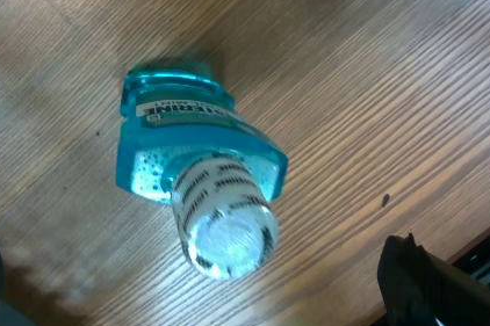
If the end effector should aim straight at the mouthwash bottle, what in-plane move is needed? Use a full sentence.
The sideways and vertical offset from the gripper's axis to the mouthwash bottle is 4 millimetres right and 0 millimetres up.

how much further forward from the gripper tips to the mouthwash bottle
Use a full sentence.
Looking down the gripper's axis, the fingertips are behind the mouthwash bottle by 44 millimetres.

